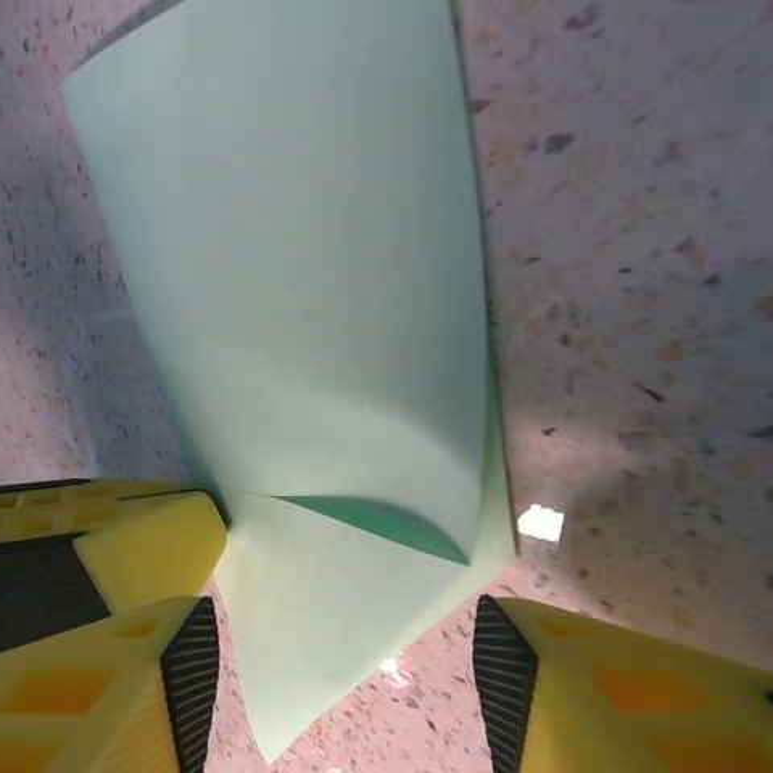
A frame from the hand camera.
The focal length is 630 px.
How far laterally do the gripper fingers have to travel to be aligned with the mint-green paper at (276,145) in mm? Format: JSON Use signs: + is right.
=> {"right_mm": -12}
Range to the mint-green paper at (276,145) in mm? Format: JSON
=> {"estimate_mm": 107}
My hand camera: how far up or down to the mint-green paper at (276,145) from my aim in mm? Format: JSON Positive means up.
=> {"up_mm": 63}
